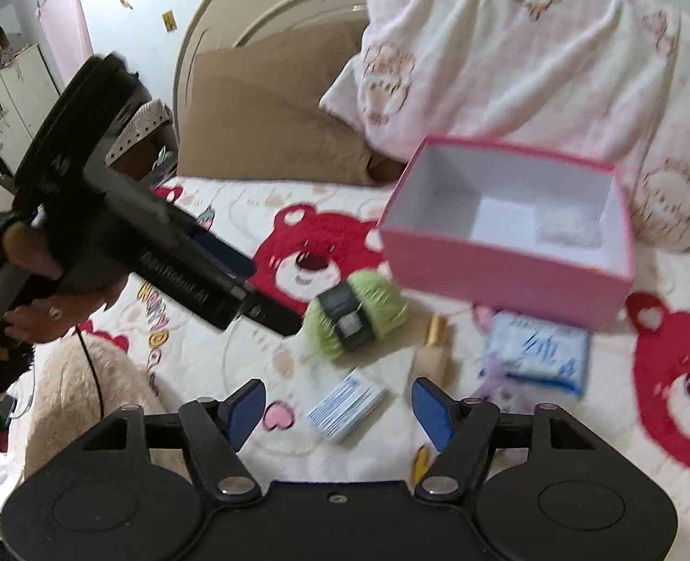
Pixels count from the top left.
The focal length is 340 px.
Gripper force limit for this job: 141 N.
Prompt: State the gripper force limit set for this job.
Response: 141 N

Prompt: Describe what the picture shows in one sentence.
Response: An open pink box, a ball of green yarn and several small items lie on a bed with a bear-patterned sheet, while a hand holds a black gripper device at the left.

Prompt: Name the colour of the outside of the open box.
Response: Pink

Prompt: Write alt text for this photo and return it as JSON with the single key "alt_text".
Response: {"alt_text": "A bed with a bear-patterned sheet holding an open pink box, a ball of green yarn and other small items, with a black handheld gripper reaching in from the left."}

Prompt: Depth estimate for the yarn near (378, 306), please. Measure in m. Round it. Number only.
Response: 0.37

